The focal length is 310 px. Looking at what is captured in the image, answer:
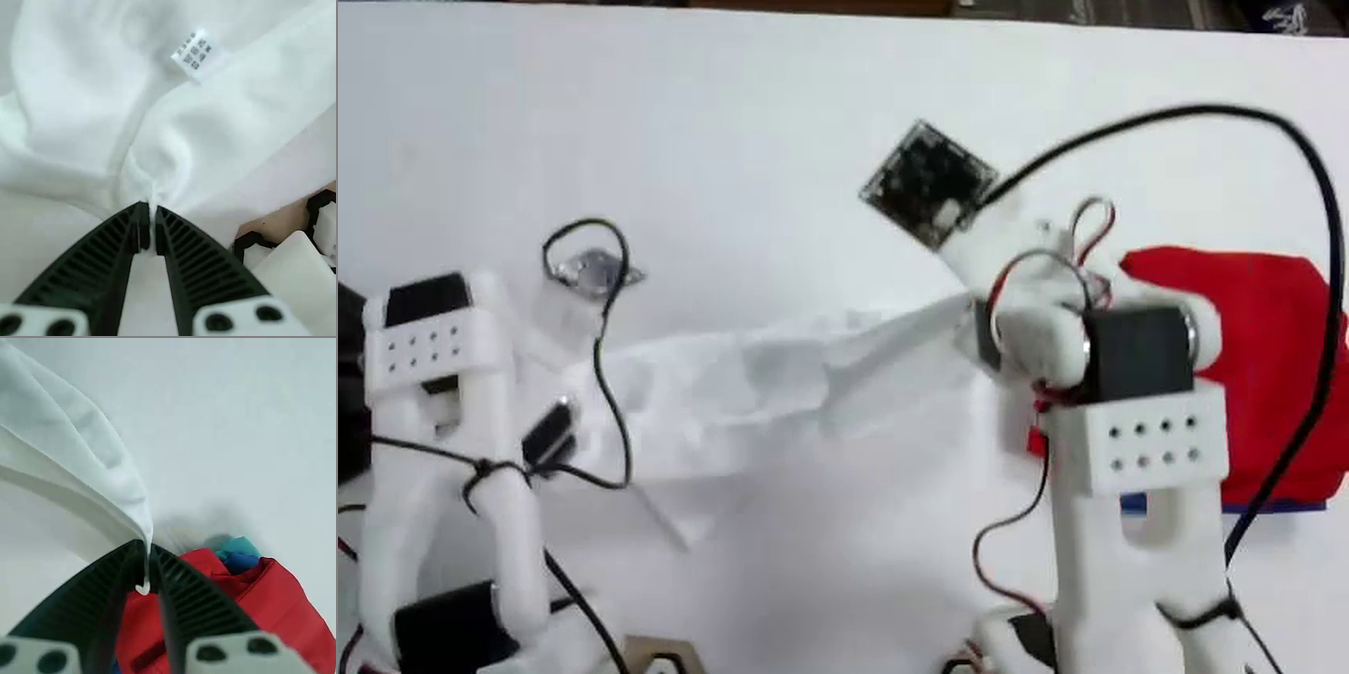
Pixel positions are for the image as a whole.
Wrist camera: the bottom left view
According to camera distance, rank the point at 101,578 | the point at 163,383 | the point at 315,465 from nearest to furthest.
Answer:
the point at 101,578 → the point at 163,383 → the point at 315,465

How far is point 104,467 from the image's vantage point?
252 millimetres

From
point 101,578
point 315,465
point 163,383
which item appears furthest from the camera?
point 315,465

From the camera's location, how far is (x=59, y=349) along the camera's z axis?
0.843ft

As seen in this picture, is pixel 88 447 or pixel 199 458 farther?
pixel 199 458

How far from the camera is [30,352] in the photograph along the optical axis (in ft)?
0.817

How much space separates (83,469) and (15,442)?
5.1cm

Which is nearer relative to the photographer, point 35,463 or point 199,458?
point 35,463

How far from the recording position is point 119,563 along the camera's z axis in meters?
0.117

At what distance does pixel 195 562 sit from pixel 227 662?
7.46 inches

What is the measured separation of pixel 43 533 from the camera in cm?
25.6

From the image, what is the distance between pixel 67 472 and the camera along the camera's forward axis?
0.768 ft

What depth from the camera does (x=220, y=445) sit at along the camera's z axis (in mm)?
313

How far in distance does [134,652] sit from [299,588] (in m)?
0.140

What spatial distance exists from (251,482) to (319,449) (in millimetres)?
98

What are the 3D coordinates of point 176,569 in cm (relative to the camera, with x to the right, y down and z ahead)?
(0.3, 2.3, 11.5)

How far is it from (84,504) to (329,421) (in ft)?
0.952

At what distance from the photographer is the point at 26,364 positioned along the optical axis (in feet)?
0.775

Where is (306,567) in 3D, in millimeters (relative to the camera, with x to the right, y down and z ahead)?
(154, 69, 355)

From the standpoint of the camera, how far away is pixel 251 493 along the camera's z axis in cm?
32.8

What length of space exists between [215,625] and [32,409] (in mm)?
207

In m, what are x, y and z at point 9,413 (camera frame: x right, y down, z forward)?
(-0.113, -0.066, 0.224)

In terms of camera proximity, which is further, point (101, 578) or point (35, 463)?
point (35, 463)
